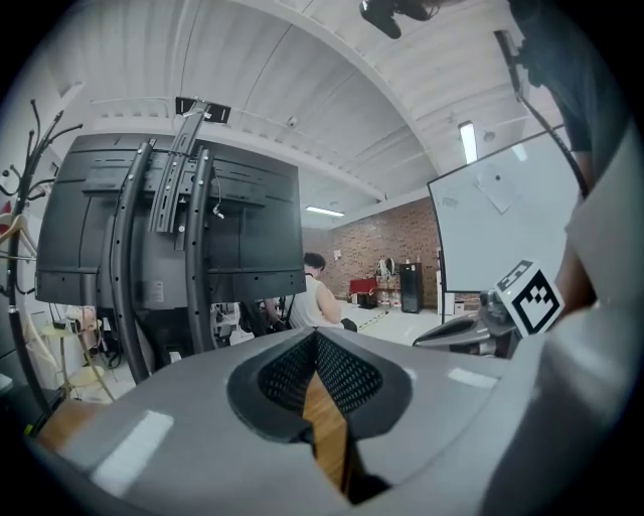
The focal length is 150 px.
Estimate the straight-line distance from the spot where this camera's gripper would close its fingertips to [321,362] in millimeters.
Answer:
27

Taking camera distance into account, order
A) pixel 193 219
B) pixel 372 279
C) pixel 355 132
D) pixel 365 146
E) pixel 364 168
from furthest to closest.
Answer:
pixel 372 279, pixel 364 168, pixel 365 146, pixel 355 132, pixel 193 219

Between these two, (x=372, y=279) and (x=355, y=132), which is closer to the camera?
(x=355, y=132)

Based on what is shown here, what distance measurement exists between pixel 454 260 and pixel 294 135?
2.154 metres

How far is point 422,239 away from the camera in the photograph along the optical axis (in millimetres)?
2642

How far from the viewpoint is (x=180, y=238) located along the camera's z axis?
36.2 centimetres

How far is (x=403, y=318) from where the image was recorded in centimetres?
229.0

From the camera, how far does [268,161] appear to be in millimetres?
633

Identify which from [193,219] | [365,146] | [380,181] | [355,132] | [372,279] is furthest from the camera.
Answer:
[372,279]

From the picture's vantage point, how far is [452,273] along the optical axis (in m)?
0.834

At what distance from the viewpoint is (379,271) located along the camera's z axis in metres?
3.147

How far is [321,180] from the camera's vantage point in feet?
8.676

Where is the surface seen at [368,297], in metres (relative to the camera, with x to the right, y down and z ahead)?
(1.157, 0.936, 3.224)

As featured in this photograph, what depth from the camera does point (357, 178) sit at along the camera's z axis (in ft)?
8.814

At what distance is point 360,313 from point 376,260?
1.286 m

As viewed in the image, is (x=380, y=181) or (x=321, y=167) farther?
(x=380, y=181)

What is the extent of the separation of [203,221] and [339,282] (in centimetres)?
409.9

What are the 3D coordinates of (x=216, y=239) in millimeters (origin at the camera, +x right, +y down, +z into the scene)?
(-341, -56, 463)

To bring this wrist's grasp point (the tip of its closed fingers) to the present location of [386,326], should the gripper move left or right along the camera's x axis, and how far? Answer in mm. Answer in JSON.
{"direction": "right", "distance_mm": 1092}

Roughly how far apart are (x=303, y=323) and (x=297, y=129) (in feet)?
6.930

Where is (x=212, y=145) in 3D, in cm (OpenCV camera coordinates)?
(-43.8, -46.5, 48.1)

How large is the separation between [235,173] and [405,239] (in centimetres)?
324.1

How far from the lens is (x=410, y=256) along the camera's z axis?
2.812 metres

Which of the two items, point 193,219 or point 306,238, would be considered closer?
point 193,219

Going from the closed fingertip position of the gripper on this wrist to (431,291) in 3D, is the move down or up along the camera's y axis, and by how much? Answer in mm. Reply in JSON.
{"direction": "down", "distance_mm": 632}

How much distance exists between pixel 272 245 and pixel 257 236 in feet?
0.227

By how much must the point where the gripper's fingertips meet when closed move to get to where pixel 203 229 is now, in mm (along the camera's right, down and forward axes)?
(-314, -126, 244)
